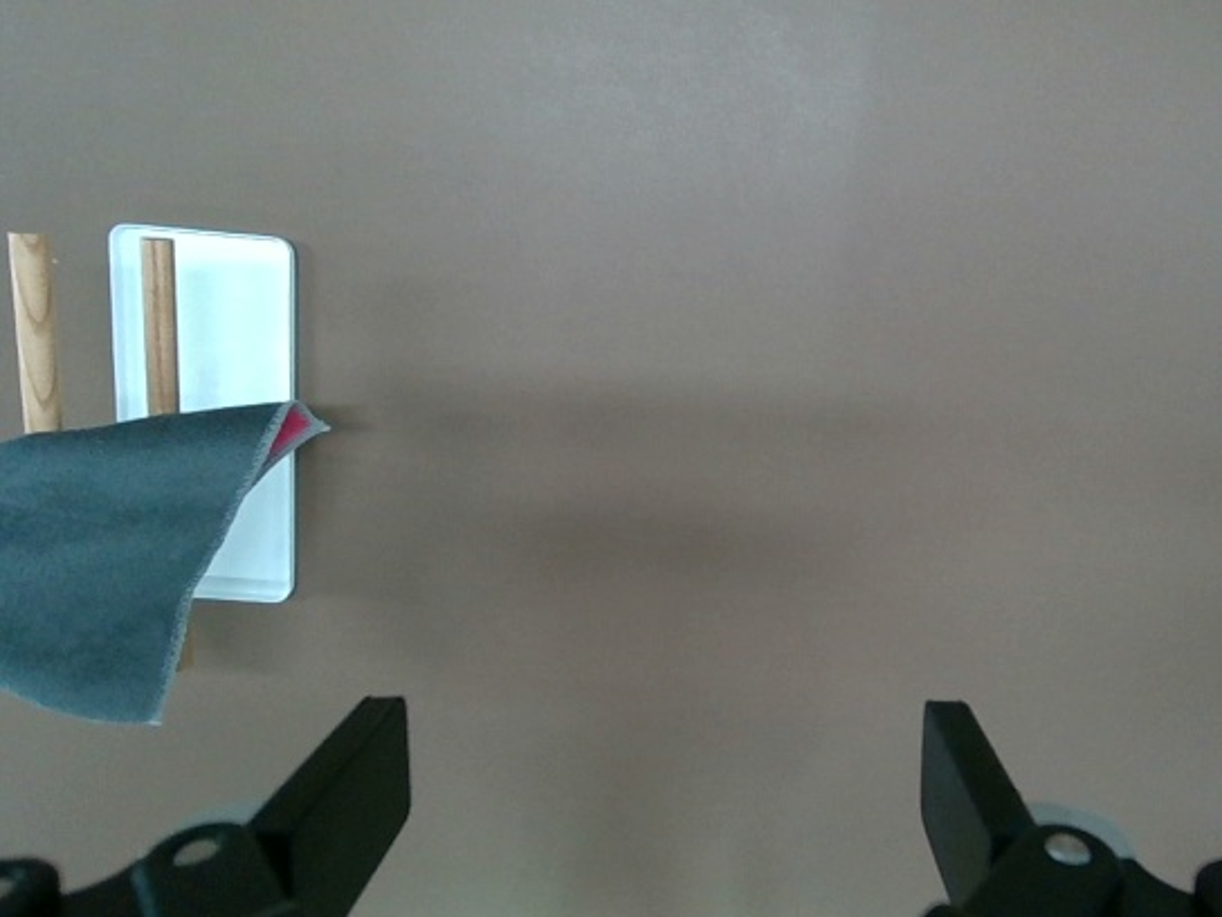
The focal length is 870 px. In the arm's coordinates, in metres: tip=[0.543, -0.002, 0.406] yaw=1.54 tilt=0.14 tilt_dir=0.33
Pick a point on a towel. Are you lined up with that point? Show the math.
Towel: at (117, 513)
Going straight down, the gripper lands at: (676, 344)
Offset right in the image ≈ -0.279 m
Offset up in the image ≈ -0.055 m
Image right, in the arm's axes = (cos(yaw), sin(yaw)) = (cos(1.54), sin(1.54)) = (0.031, 1.000)
Image up, in the arm's axes = (-sin(yaw), cos(yaw)) = (-1.000, 0.031)
Move = offset right · image right + offset up · image up = -0.279 · (0.031, 1.000) + (-0.055) · (-1.000, 0.031) = (0.046, -0.281) m
Goal = tip + move = (0.543, -0.002) + (0.046, -0.281) = (0.589, -0.283) m
Length of the move = √(0.046² + (-0.281)²) = 0.285 m
Lined up (within 0.02 m)? 0.285 ≥ 0.02, so no
